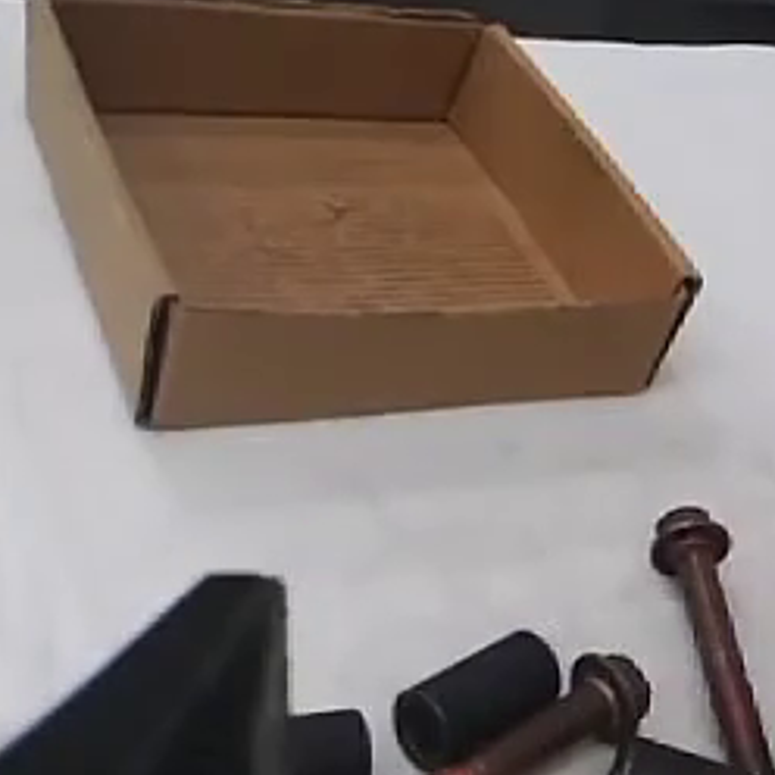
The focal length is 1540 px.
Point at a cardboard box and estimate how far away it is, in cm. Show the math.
Pixel: (339, 210)
Opposite edges: (64, 214), (622, 178)
Apparent size = sqrt((622 - 64)^2 + (214 - 178)^2) = 559 px
Real size: about 16.1 cm
Depth = focal length * real size / apparent size = 1540 * 16.1 / 559 = 44.4 cm
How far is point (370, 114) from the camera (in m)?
0.53
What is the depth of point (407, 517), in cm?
37.7
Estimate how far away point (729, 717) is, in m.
0.34
